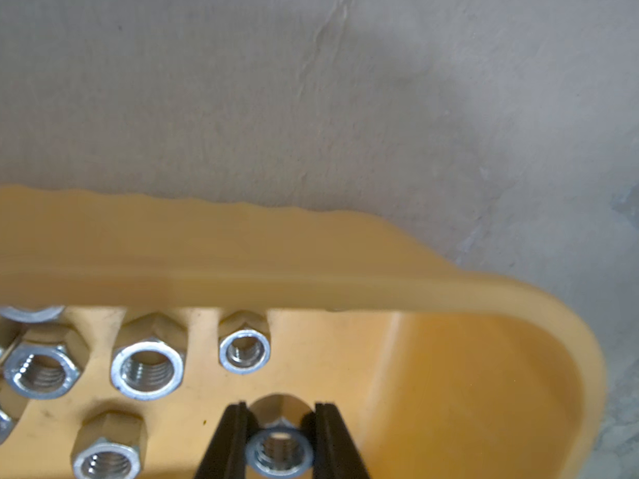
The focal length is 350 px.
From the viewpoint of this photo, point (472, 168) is 13 cm away.
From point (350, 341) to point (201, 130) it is 9 cm.
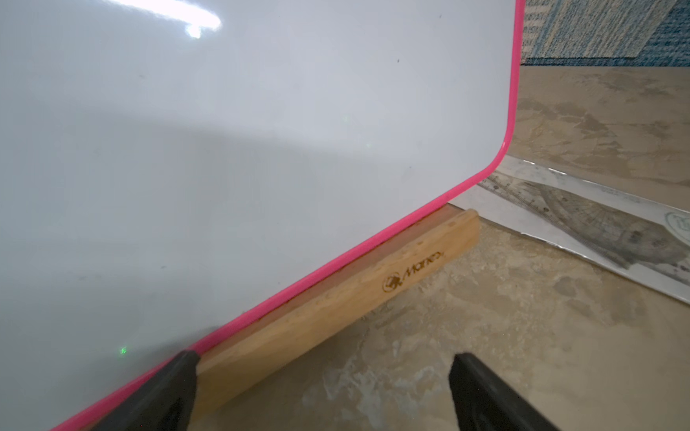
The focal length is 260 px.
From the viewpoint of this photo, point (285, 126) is 9 cm away.
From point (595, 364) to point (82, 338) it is 23 cm.
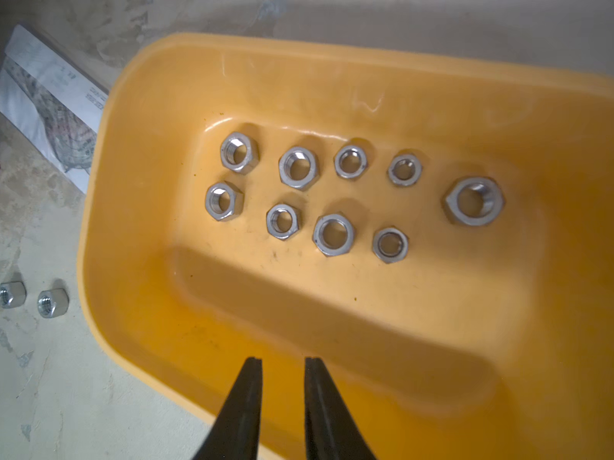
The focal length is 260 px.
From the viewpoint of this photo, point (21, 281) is 24 cm away.
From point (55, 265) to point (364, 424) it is 30 cm.
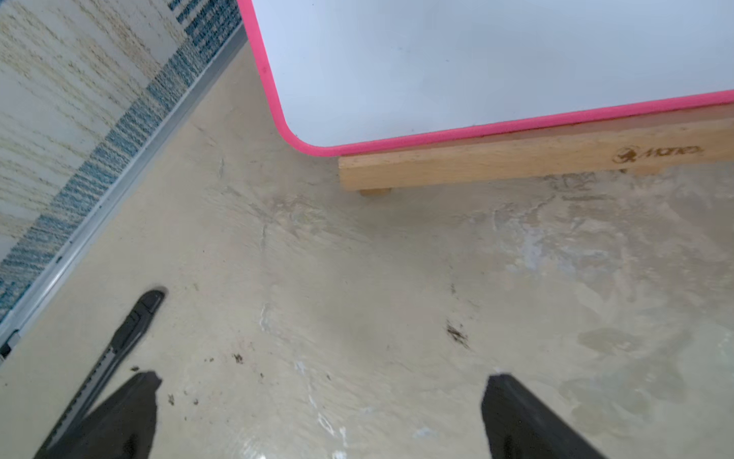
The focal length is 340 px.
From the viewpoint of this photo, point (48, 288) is 23 cm away.
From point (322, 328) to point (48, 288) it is 21 cm.
